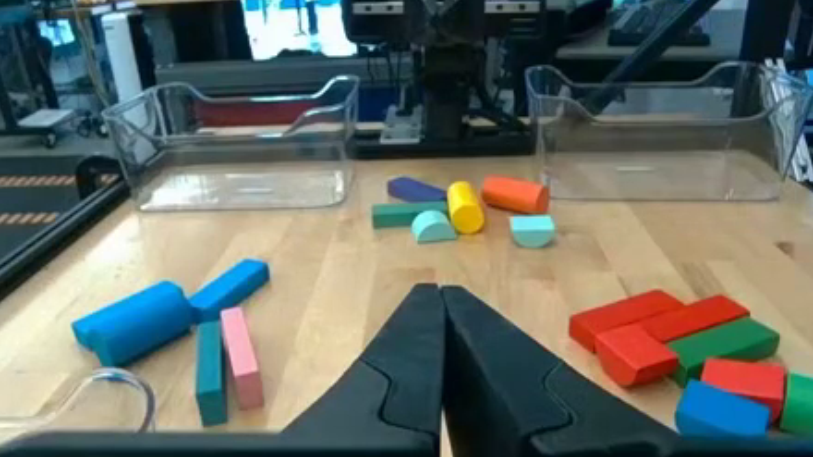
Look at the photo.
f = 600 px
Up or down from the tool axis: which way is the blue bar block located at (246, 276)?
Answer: down
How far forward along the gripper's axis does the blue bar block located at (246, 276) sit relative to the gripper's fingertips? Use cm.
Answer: around 31.1 cm
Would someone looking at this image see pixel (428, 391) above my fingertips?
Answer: no
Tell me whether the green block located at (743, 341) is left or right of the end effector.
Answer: right
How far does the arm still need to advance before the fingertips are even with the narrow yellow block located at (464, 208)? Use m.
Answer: around 0.390 m
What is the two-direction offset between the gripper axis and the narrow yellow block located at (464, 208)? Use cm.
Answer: 5.6 cm right; 11.4 cm down
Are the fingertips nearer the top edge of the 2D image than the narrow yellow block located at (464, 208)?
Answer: no
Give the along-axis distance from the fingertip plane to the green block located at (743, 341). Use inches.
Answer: around 8.1 in
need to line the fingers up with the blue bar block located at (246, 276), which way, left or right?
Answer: left
